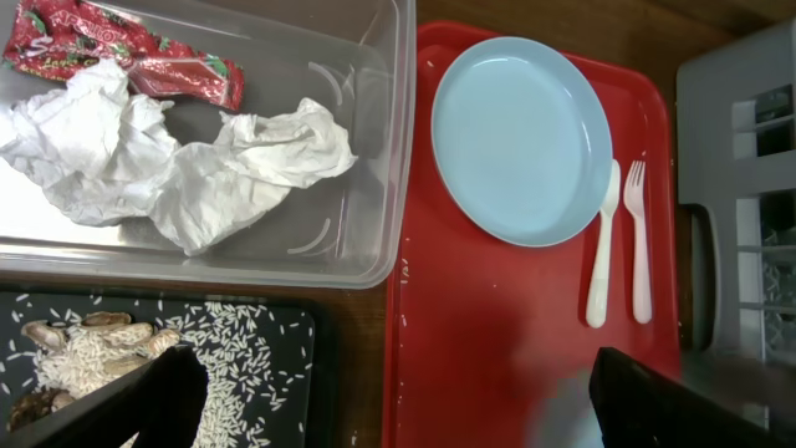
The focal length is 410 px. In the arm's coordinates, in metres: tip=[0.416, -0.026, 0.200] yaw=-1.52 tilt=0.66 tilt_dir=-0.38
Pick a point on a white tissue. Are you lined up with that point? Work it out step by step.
White tissue: at (92, 147)
Spot straight below the gripper: (306, 307)
Offset right in the picture: about -0.132 m
Offset up in the picture: about 0.096 m
Picture right, in the arm's axes = (cos(yaw), sin(yaw)) = (cos(-1.52), sin(-1.52)) = (0.051, -0.999)
Picture up, in the arm's axes = (-sin(yaw), cos(yaw)) = (0.999, 0.051)
Move = offset right * picture right + offset up * picture up = -0.132 * (0.051, -0.999) + 0.096 * (0.999, 0.051) = (0.089, 0.137) m
New position = tip + move = (0.416, -0.026) + (0.089, 0.137) = (0.505, 0.111) m
Distance to move = sqrt(0.089^2 + 0.137^2) = 0.163 m
Lined up (within 0.02 m)? 0.163 >= 0.02, so no
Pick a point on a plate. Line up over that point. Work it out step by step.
Plate: at (520, 135)
Spot straight below the gripper: (306, 307)
Offset right in the picture: about 0.183 m
Offset up in the picture: about 0.152 m
Picture right, in the arm's axes = (cos(yaw), sin(yaw)) = (cos(-1.52), sin(-1.52)) = (0.051, -0.999)
Picture up, in the arm's axes = (-sin(yaw), cos(yaw)) = (0.999, 0.051)
Move = offset right * picture right + offset up * picture up = 0.183 * (0.051, -0.999) + 0.152 * (0.999, 0.051) = (0.161, -0.175) m
New position = tip + move = (0.416, -0.026) + (0.161, -0.175) = (0.577, -0.201) m
Distance to move = sqrt(0.161^2 + (-0.175)^2) = 0.238 m
Lined up before the move (within 0.02 m)? 0.238 >= 0.02, so no
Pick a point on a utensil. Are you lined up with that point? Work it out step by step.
Utensil: at (598, 288)
Spot straight below the gripper: (306, 307)
Offset right in the picture: about 0.261 m
Offset up in the picture: about 0.016 m
Picture right, in the arm's axes = (cos(yaw), sin(yaw)) = (cos(-1.52), sin(-1.52)) = (0.051, -0.999)
Picture up, in the arm's axes = (-sin(yaw), cos(yaw)) = (0.999, 0.051)
Move = offset right * picture right + offset up * picture up = 0.261 * (0.051, -0.999) + 0.016 * (0.999, 0.051) = (0.029, -0.260) m
New position = tip + move = (0.416, -0.026) + (0.029, -0.260) = (0.445, -0.286) m
Distance to move = sqrt(0.029^2 + (-0.260)^2) = 0.262 m
Lined up (within 0.02 m)? 0.262 >= 0.02, so no
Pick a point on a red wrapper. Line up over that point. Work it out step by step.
Red wrapper: at (70, 32)
Spot straight below the gripper: (306, 307)
Offset right in the picture: about -0.154 m
Offset up in the picture: about 0.169 m
Picture right, in the arm's axes = (cos(yaw), sin(yaw)) = (cos(-1.52), sin(-1.52)) = (0.051, -0.999)
Picture up, in the arm's axes = (-sin(yaw), cos(yaw)) = (0.999, 0.051)
Move = offset right * picture right + offset up * picture up = -0.154 * (0.051, -0.999) + 0.169 * (0.999, 0.051) = (0.161, 0.162) m
New position = tip + move = (0.416, -0.026) + (0.161, 0.162) = (0.577, 0.136) m
Distance to move = sqrt(0.161^2 + 0.162^2) = 0.228 m
Lined up before the move (within 0.02 m)? 0.228 >= 0.02, so no
